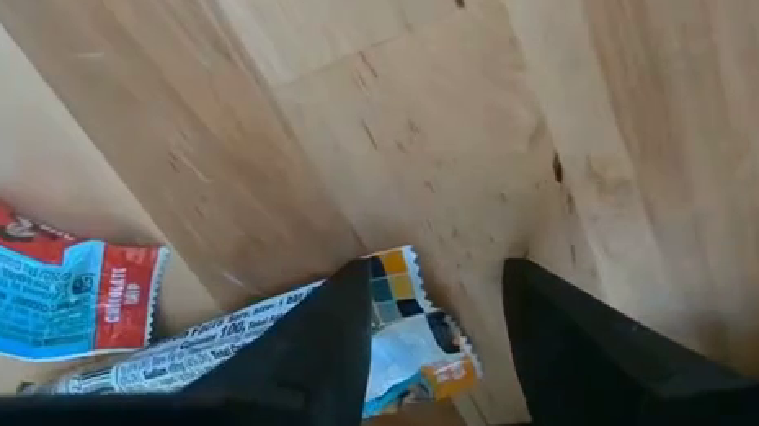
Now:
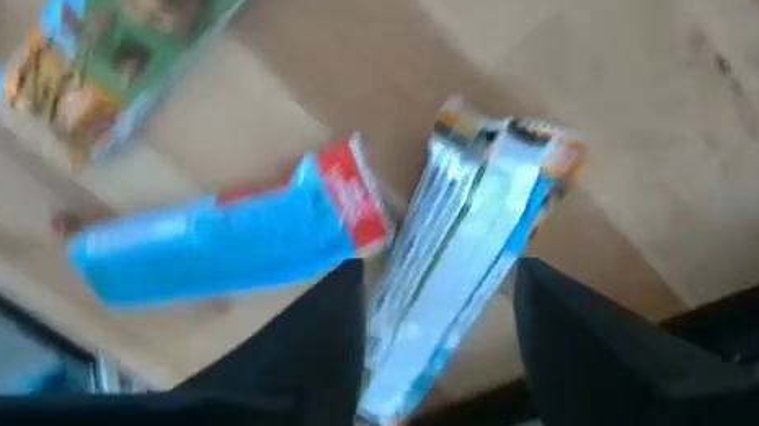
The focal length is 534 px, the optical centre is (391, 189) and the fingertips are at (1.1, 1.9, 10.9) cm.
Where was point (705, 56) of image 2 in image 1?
[543, 153]
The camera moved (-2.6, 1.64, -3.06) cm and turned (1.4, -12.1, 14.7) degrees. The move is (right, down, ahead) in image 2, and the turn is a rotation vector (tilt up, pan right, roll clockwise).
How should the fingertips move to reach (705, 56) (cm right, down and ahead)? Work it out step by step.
Same point in image 1: (543, 153)
Lens distortion: small
With the camera's turn undone = (543, 153) rotated by (-1.4, 12.1, -14.7) degrees = (659, 108)
Parallax in y = 108 - 56 = 52 px
Pixels from centre = 108 - 189 = -81 px
Depth = (focal length * move down - pixels from centre * move ahead) / parallax = (534 * 1.64 - (-81) * (-3.06)) / 52 = (875.76 - 247.86) / 52 = 627.9 / 52 = 12.1 cm
Right of the camera = (x - centre x) * depth / focal length = (705 - 391) * 12.1 / 534 = 7.1 cm
Down from the camera = (y - centre y) * depth / focal length = (56 - 189) * 12.1 / 534 = -3.0 cm
Offset = (right, down, depth) - fingertips = (7.1, -3.0, 12.1) - (1.1, 1.9, 10.9) = (6.0, -4.9, 1.2) cm
Between the fingers? no
